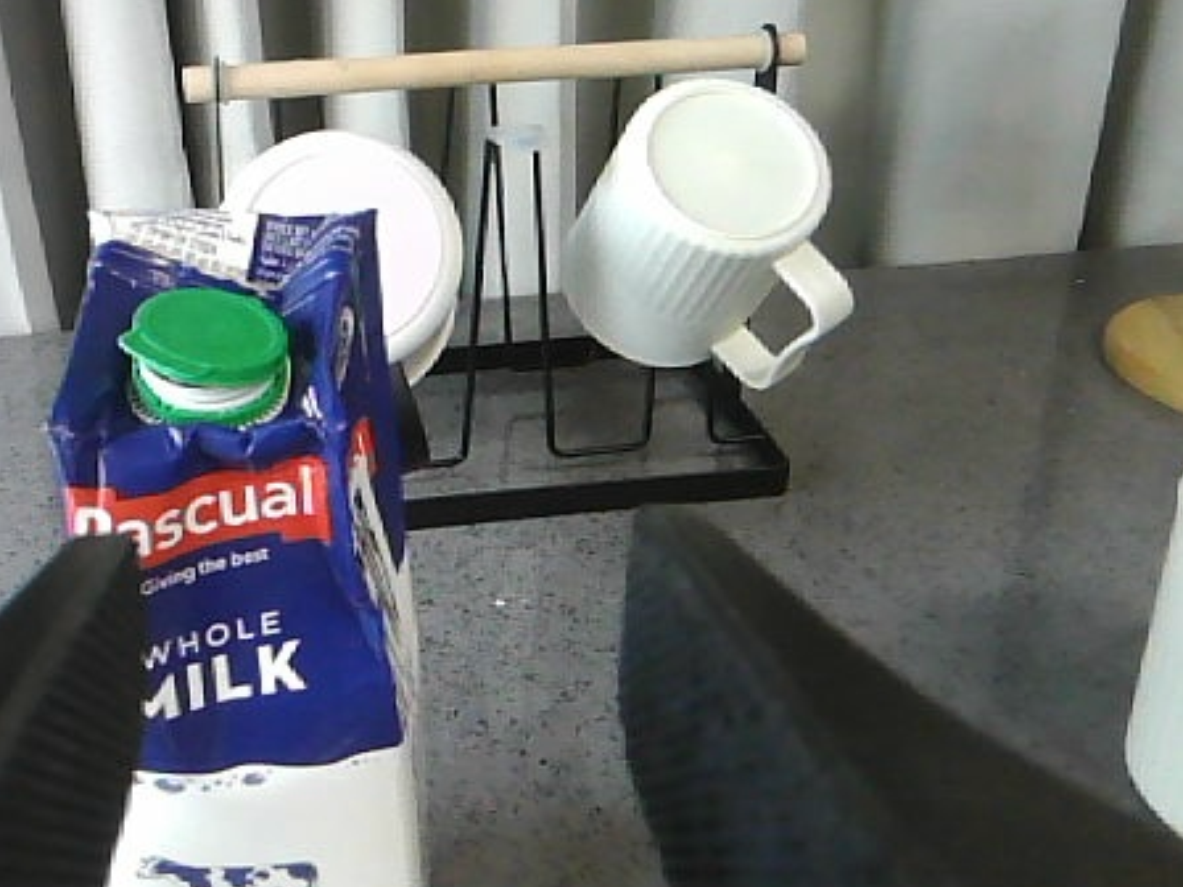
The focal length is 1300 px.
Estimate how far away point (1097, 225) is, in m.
0.739
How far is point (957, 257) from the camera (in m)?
0.729
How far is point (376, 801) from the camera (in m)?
0.266
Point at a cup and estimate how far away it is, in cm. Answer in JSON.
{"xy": [709, 201], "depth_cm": 44.9}
